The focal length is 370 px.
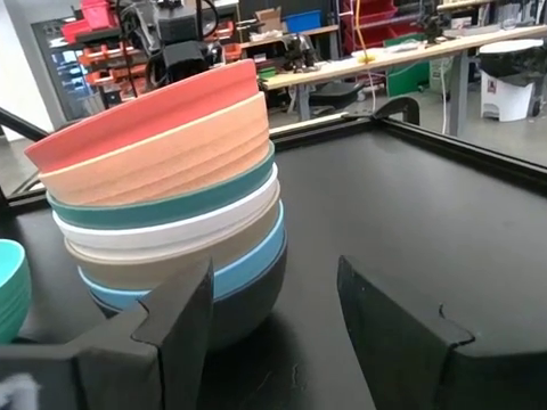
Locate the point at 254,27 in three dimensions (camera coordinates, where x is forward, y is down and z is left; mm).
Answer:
(3957, -1890, 210)

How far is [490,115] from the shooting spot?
3.80m

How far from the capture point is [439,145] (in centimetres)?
60.1

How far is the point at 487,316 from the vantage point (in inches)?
11.32

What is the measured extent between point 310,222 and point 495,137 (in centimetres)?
342.7

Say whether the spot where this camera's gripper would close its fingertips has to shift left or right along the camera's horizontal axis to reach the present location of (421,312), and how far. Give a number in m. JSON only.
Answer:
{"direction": "right", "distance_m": 0.027}

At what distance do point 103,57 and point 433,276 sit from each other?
2.44 m

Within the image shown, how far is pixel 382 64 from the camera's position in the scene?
250.0 centimetres

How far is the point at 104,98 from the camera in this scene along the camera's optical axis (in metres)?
2.25

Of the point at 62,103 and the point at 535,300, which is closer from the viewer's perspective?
the point at 535,300

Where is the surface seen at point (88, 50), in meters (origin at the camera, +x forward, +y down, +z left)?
(2.290, -0.995, 1.195)

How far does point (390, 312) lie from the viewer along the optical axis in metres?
0.08

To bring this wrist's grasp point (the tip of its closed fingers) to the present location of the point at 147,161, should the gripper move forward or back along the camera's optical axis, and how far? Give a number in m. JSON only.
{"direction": "forward", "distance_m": 0.067}

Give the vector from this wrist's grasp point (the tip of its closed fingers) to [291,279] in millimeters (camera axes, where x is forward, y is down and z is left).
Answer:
(246, 52, -15)

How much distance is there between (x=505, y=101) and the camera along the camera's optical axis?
357.3 centimetres

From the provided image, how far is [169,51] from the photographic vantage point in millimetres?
495

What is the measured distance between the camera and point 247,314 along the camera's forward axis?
0.787 ft

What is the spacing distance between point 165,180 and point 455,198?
37.8 cm

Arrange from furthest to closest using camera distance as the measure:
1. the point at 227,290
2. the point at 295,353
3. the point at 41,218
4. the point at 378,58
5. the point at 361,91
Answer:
the point at 361,91 → the point at 378,58 → the point at 41,218 → the point at 295,353 → the point at 227,290

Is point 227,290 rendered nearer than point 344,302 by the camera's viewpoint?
No

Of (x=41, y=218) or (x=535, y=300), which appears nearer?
(x=535, y=300)

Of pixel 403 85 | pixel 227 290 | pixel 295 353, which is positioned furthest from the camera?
pixel 403 85

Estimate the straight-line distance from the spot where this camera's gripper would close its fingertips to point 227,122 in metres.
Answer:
0.10

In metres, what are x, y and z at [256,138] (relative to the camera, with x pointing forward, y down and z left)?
(0.212, -0.038, 0.010)

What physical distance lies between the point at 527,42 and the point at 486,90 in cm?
47.5

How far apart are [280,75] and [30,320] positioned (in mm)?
2510

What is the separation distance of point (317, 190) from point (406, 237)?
167 millimetres
